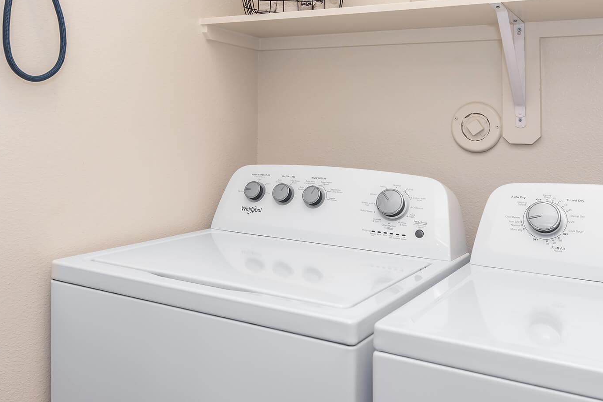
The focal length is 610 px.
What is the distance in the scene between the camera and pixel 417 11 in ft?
4.46

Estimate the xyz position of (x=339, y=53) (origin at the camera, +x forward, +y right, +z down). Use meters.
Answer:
(1.74, 0.11, -0.42)

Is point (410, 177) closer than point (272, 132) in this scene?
Yes

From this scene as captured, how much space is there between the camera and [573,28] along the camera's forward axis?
4.68 ft

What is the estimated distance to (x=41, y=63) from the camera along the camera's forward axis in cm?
118

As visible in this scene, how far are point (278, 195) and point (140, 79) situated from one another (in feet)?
1.41

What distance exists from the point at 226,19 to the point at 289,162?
1.60ft

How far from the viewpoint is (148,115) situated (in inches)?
56.9

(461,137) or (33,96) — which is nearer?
(33,96)

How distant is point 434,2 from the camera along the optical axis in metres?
1.31

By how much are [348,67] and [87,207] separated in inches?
32.7

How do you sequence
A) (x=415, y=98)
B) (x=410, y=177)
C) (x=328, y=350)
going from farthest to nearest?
(x=415, y=98)
(x=410, y=177)
(x=328, y=350)

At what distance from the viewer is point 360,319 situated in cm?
88

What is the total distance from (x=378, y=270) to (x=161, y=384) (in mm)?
441

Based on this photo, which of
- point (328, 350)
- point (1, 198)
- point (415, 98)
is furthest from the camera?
point (415, 98)

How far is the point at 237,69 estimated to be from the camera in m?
1.78

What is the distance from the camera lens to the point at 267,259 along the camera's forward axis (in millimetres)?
1264

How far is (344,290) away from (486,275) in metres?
0.32

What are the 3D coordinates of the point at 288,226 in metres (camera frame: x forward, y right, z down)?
(1.47, -0.03, 0.06)

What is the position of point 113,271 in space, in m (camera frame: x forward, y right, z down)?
(1.13, -0.35, 0.13)

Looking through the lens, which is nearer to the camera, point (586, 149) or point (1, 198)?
point (1, 198)

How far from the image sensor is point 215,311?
99 centimetres

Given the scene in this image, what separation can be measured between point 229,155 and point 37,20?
0.70 m
